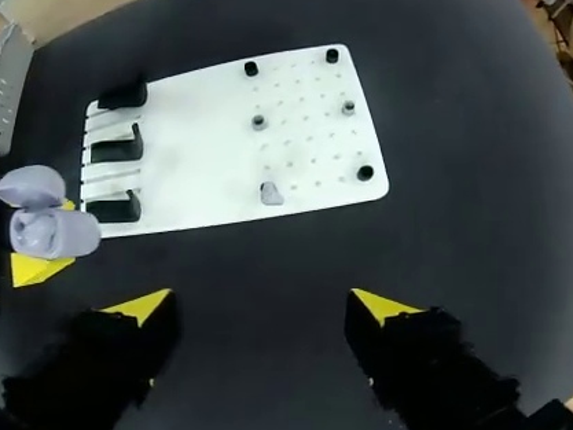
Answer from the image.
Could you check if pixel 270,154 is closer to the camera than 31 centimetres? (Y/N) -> Y
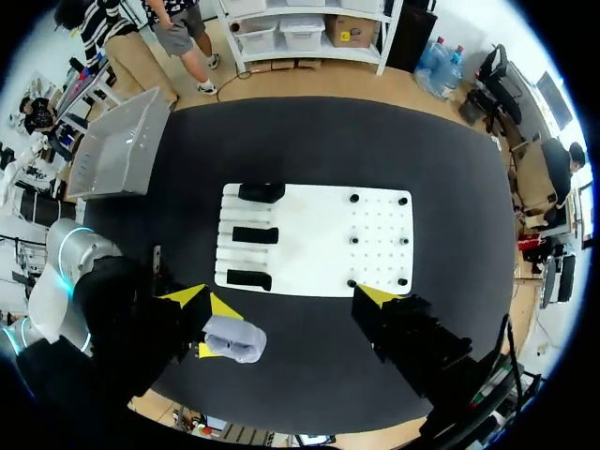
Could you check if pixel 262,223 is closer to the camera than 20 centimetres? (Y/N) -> N
